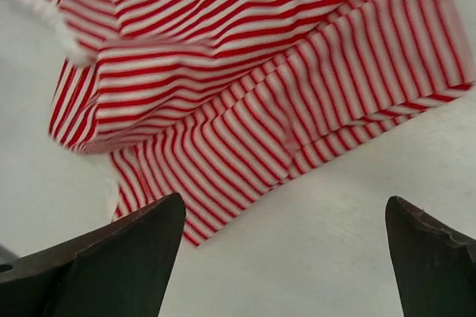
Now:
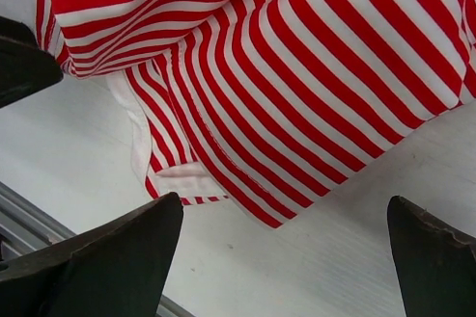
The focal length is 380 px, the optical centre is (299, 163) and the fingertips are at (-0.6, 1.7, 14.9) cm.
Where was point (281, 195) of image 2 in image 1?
[199, 225]
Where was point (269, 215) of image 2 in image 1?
[193, 237]
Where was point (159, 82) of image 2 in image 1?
[131, 161]
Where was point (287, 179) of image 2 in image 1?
[203, 215]
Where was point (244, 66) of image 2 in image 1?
[184, 155]
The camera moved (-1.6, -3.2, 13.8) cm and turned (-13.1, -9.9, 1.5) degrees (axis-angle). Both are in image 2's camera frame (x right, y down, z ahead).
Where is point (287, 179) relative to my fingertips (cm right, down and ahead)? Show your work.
Same point in image 1: (203, 215)
Lens distortion: small
With the camera's turn undone = (203, 215) rotated by (13.1, 9.9, -1.5) degrees = (271, 129)
Disparity in y = 129 - 179 = -50 px
Pixels from centre = 129 - 163 = -34 px
Depth = (focal length * move down - pixels from centre * move ahead) / disparity = (380 * (-3.2) - (-34) * 13.8) / (-50) = (-1216 - (-469.2)) / (-50) = -746.8 / (-50) = 14.9 cm
Right of the camera = (x - centre x) * depth / focal length = (287 - 299) * 14.9 / 380 = -0.5 cm
Down from the camera = (y - centre y) * depth / focal length = (179 - 163) * 14.9 / 380 = 0.6 cm
From the fingertips = (right, down, depth) - fingertips = (-0.5, 0.6, 14.9) - (-0.6, 1.7, 14.9) = (0.1, -1.1, 0.0) cm
Would the fingertips close on that exact spot? maybe
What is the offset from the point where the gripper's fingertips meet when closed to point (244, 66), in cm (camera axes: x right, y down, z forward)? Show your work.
Same point in image 1: (184, 155)
Lens distortion: small
With the camera's turn undone = (184, 155) rotated by (13.1, 9.9, -1.5) degrees = (249, 70)
Disparity in x = 249 - 244 = 5 px, too small to triangulate
Depth by eye: about 14.6 cm
Right of the camera = (x - centre x) * depth / focal length = (244 - 299) * 14.6 / 380 = -2.1 cm
Down from the camera = (y - centre y) * depth / focal length = (66 - 163) * 14.6 / 380 = -3.7 cm
From the fingertips = (right, down, depth) - fingertips = (-2.1, -3.7, 14.6) - (-0.6, 1.7, 14.9) = (-1.5, -5.4, -0.3) cm
Would the fingertips close on that exact spot? no
